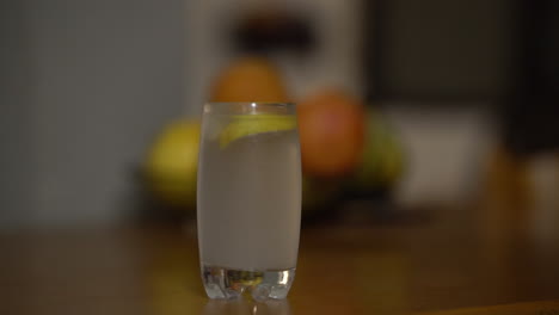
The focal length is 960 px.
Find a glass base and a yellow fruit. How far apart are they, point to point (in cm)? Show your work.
Glass base: pixel (246, 283), depth ≈ 64.0 cm
Yellow fruit: pixel (174, 164), depth ≈ 97.2 cm
Gap across the image ≈ 11.4 cm
Depth gap = 97.2 - 64.0 = 33.2 cm
Total distance = √(gap across the image² + depth gap²) = √(11.4² + 33.2²) = 35.1 cm
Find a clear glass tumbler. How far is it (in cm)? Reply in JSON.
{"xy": [250, 198], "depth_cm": 63.3}
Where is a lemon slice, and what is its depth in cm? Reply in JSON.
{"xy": [255, 127], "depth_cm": 63.9}
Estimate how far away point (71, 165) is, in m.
1.180
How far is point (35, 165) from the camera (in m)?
1.161
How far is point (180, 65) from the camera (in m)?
1.259
